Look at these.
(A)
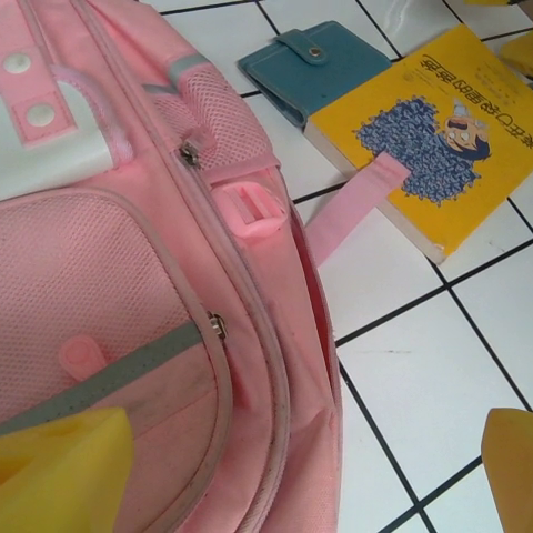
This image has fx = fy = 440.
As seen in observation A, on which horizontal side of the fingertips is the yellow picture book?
right
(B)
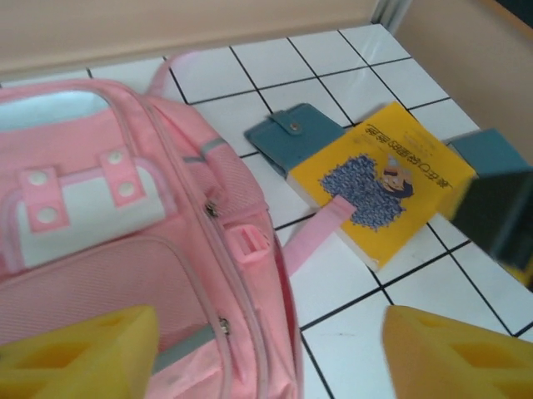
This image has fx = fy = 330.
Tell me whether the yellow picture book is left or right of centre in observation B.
right
